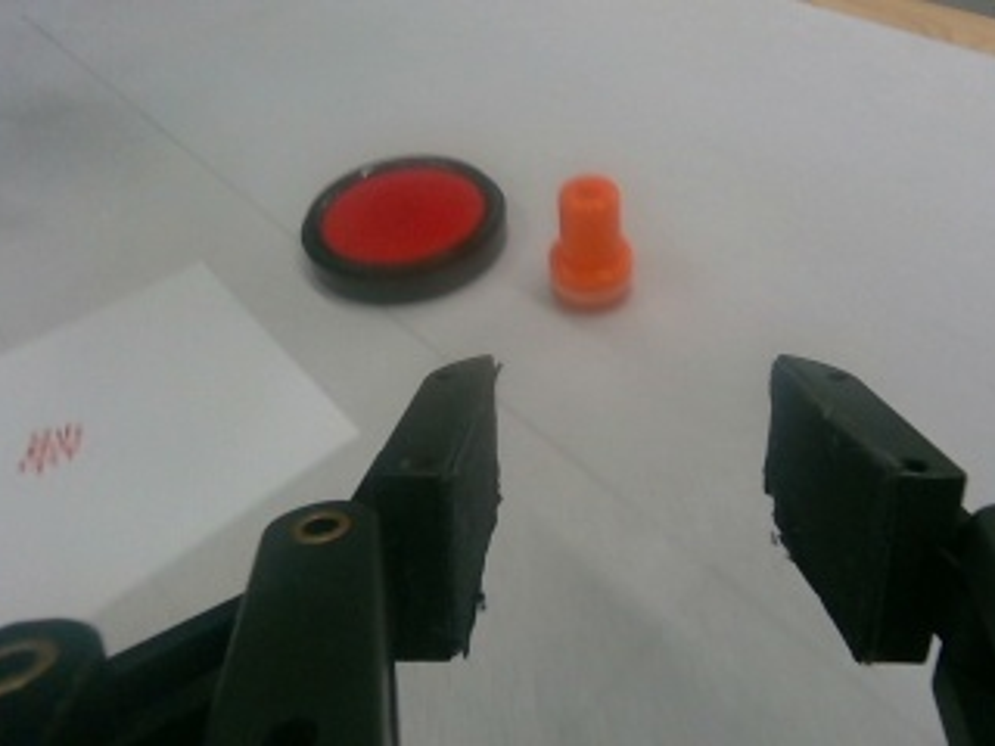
Estimate the distance from the camera to the orange stamp at (592, 237). (Unit: inches)
~7.8 inches

Can you tell whether the orange stamp at (592, 237) is broader than 2 inches?
Nope

If you measured the orange stamp at (592, 237) with a tape, what would you get along its longest side in inches?
~1.6 inches

